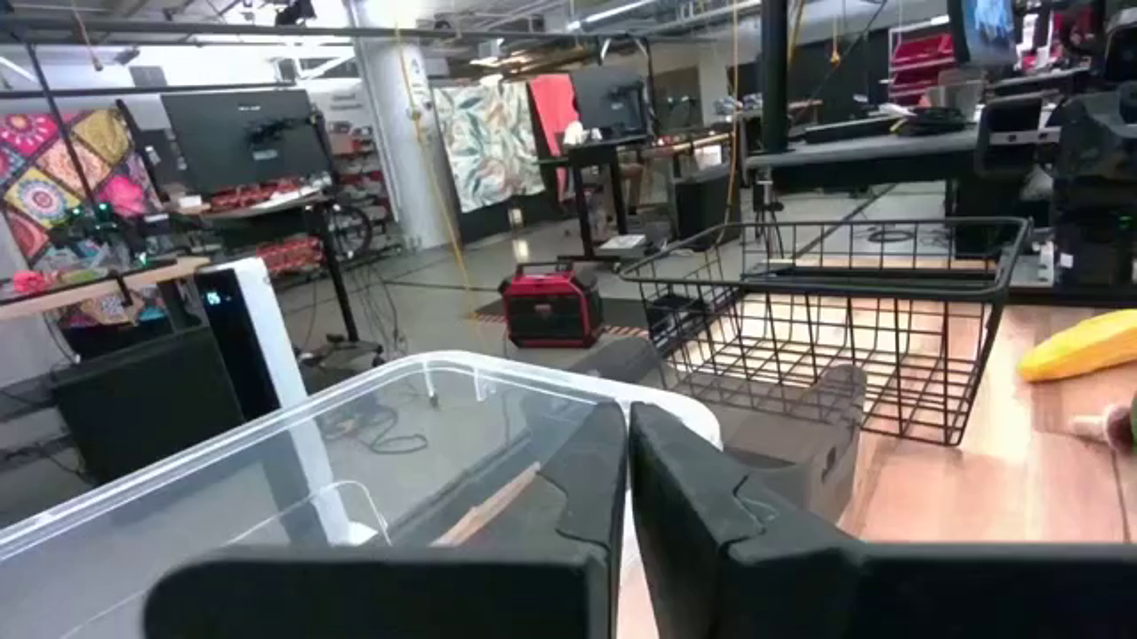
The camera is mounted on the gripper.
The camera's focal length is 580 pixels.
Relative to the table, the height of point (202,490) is thirteen centimetres.
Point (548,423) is twelve centimetres above the table.
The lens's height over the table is twenty-five centimetres.
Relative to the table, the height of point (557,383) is fourteen centimetres.
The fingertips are nineteen centimetres off the table.
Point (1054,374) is zero centimetres above the table.
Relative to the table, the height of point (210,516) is twelve centimetres.
